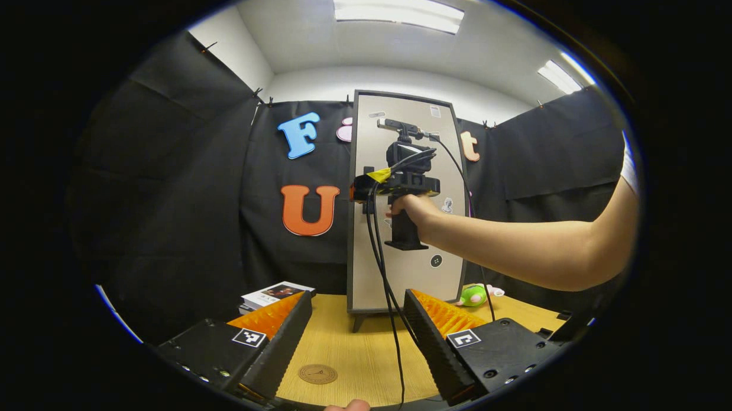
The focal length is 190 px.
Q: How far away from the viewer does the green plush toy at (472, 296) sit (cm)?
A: About 56.3 cm from the camera.
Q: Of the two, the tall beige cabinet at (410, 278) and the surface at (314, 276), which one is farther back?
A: It's the surface at (314, 276).
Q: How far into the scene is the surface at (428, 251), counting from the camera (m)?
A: The camera is 0.508 m from the surface at (428, 251).
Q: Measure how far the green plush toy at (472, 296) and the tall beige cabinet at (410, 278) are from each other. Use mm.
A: approx 331 mm
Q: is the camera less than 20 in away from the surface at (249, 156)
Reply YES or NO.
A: NO.
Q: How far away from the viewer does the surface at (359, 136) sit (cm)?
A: That's 55.4 cm.
